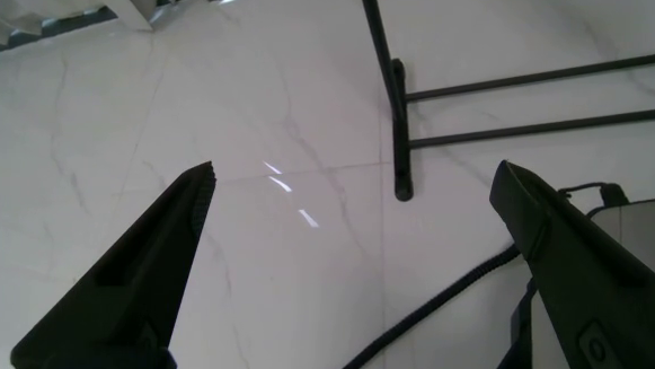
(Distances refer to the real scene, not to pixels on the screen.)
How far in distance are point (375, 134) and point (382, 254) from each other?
0.312 m

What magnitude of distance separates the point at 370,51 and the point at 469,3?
1.012ft

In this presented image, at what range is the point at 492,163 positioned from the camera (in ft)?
2.636

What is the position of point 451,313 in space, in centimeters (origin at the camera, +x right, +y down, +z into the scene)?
(23.8, 24.7, 70.9)

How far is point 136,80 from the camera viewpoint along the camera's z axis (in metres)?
1.345

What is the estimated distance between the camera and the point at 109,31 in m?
1.546

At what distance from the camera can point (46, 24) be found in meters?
1.624

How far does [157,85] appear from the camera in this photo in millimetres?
1299

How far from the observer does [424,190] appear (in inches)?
32.93

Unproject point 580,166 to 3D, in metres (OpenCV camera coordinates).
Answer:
(0.521, -0.037, 0.758)

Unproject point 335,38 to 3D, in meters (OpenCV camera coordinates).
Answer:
(0.024, -0.452, 1.140)

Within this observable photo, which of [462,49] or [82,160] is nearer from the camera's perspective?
[462,49]

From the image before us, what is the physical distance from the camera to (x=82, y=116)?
1.347 metres

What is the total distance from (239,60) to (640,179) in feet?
3.668

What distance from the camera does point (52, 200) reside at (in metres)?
1.194

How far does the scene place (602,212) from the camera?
0.475 meters

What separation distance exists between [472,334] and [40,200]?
53.54 inches

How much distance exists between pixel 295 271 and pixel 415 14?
81.5 centimetres

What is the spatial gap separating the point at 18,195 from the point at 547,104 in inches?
64.65

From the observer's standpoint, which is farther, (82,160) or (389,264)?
(82,160)

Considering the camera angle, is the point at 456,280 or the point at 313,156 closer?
the point at 456,280

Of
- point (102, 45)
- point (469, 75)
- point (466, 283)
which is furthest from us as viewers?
point (102, 45)

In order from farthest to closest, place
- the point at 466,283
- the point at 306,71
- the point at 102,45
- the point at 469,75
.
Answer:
1. the point at 102,45
2. the point at 306,71
3. the point at 469,75
4. the point at 466,283
